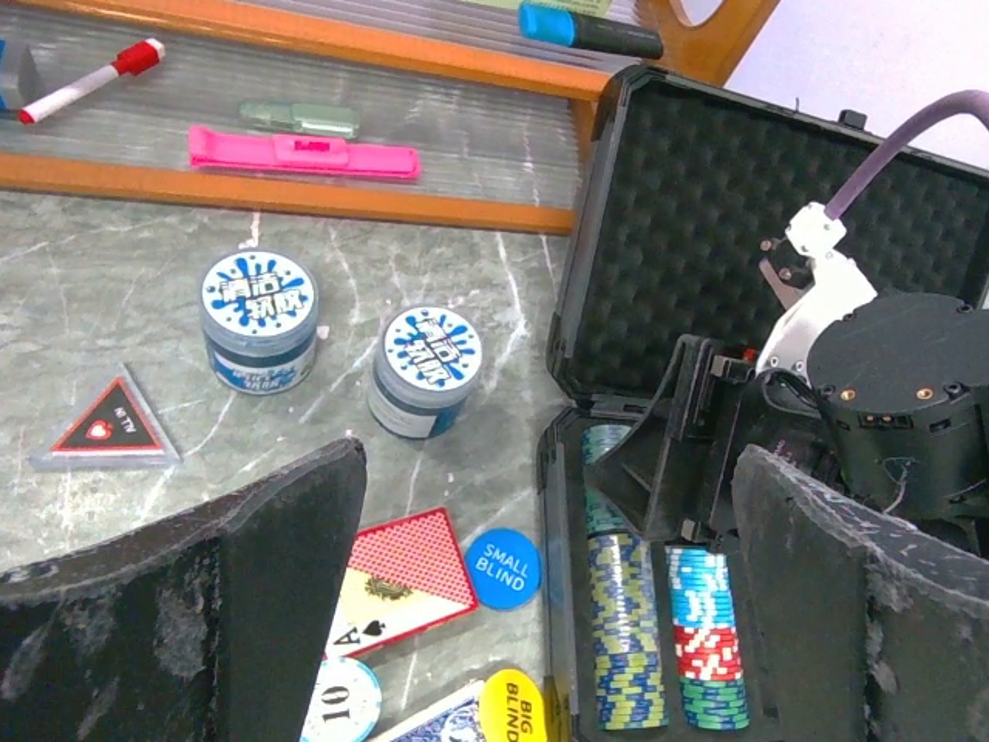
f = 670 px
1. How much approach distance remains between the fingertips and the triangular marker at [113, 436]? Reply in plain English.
Approx. 12.6 centimetres.
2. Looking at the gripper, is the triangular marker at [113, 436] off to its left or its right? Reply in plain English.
Left, I think.
